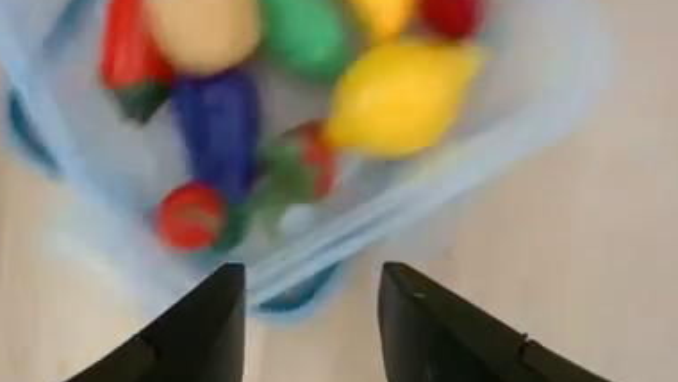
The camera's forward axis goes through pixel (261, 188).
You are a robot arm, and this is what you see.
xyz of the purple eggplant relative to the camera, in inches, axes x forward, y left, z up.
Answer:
(8.2, 0.7, 1.2)
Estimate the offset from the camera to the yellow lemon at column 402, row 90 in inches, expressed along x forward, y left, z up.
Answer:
(7.8, -1.9, 1.3)
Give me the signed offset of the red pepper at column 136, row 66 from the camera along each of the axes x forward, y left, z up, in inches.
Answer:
(8.5, 1.8, 1.8)
